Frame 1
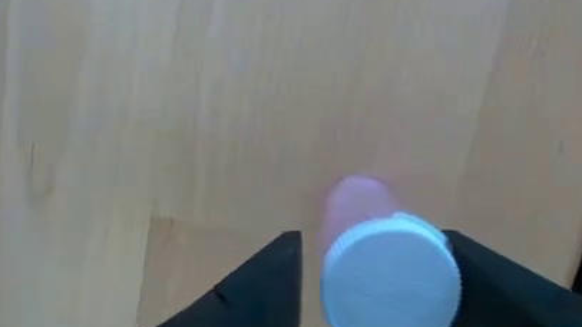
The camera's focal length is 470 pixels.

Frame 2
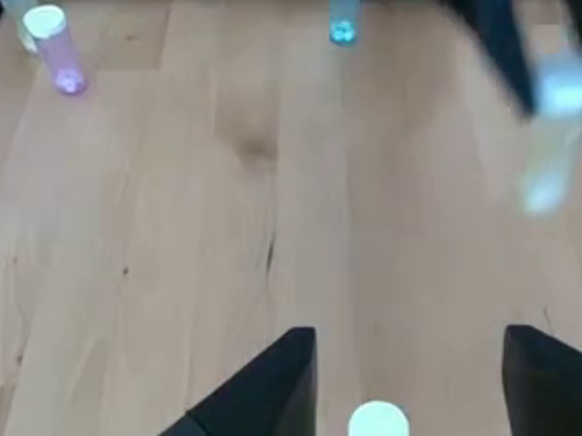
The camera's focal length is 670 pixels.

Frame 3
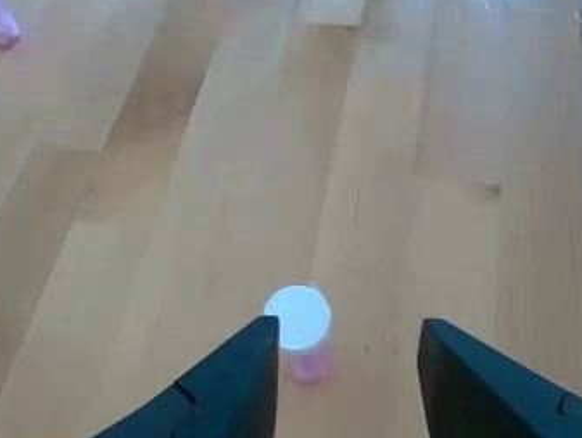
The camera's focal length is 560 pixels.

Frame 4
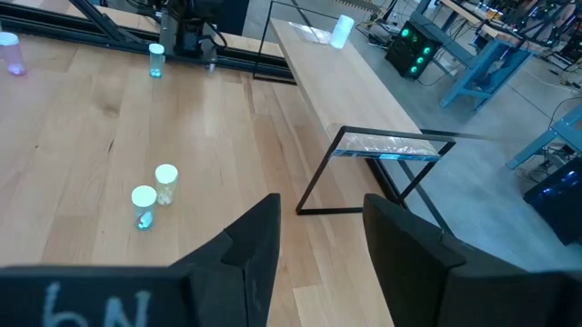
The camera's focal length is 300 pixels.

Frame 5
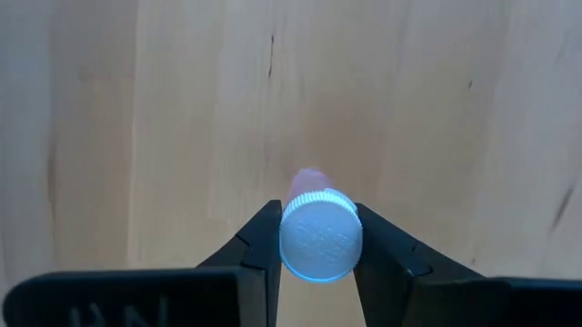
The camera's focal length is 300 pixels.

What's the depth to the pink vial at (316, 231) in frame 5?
Around 8.3 centimetres
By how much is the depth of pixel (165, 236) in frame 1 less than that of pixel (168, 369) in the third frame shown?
12.4 centimetres
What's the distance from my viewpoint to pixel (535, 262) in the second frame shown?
Around 40.4 centimetres
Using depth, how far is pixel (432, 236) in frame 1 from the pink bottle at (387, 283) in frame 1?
Around 1.2 centimetres
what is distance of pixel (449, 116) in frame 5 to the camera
Around 15.0 centimetres
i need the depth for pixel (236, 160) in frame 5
Around 16.3 centimetres
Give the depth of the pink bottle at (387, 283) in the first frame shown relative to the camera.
Around 8.5 centimetres
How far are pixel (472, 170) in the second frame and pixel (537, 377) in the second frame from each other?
Around 37.8 centimetres
